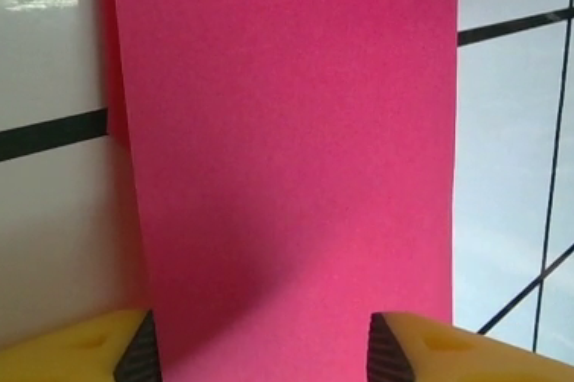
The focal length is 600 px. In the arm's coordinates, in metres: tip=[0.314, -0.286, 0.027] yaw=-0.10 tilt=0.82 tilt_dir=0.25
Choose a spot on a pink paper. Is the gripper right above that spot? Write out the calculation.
Pink paper: pixel (276, 85)
Going straight down, the gripper lands at: (206, 305)
Error right in the picture ≈ 0.017 m
Error up in the picture ≈ 0.036 m
Picture right, in the arm's axes = (cos(yaw), sin(yaw)) = (cos(-0.10), sin(-0.10)) = (0.995, -0.100)
Picture up, in the arm's axes = (-sin(yaw), cos(yaw)) = (0.100, 0.995)
Move = error right × picture right + error up × picture up = 0.017 × (0.995, -0.100) + 0.036 × (0.100, 0.995) = (0.021, 0.034) m
New position = tip + move = (0.314, -0.286) + (0.021, 0.034) = (0.335, -0.252) m
Length of the move = √(0.021² + 0.034²) = 0.040 m
Lined up (within 0.02 m)? 0.040 ≥ 0.02, so no
